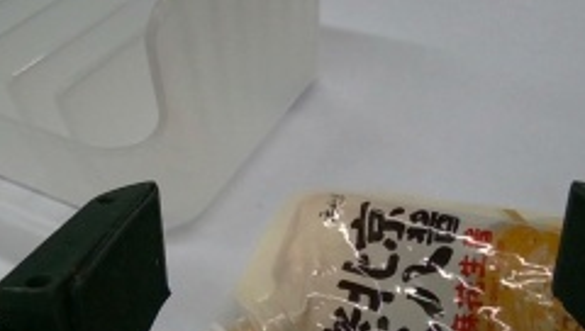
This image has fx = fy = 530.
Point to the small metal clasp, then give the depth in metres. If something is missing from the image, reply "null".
null
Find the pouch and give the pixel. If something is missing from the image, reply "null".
(432, 327)
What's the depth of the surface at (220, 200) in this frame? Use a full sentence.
As far as I can tell, the surface at (220, 200) is 0.218 metres from the camera.
